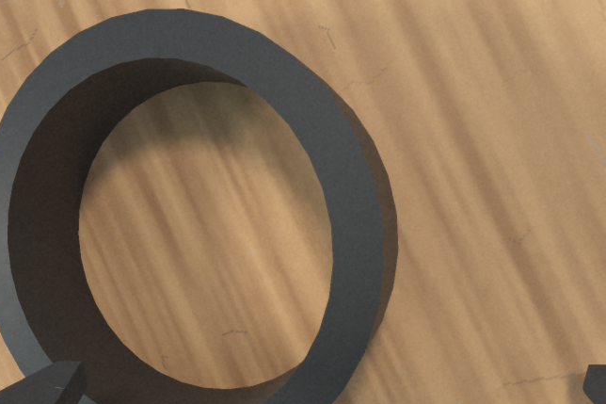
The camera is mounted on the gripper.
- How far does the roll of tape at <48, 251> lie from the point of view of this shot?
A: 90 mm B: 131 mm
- B
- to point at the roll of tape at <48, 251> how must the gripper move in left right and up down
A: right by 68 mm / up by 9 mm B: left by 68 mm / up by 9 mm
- B
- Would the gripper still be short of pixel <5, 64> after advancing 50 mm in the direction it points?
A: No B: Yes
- B
